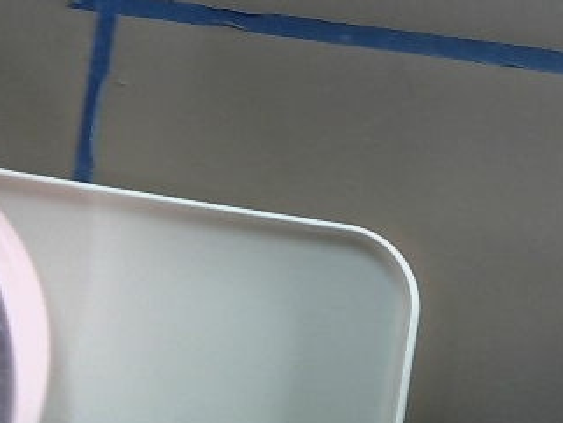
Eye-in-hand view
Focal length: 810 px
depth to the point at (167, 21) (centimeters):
38.4
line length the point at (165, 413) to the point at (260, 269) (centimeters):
8.1
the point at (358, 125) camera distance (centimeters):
37.1
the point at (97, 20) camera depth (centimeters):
39.0
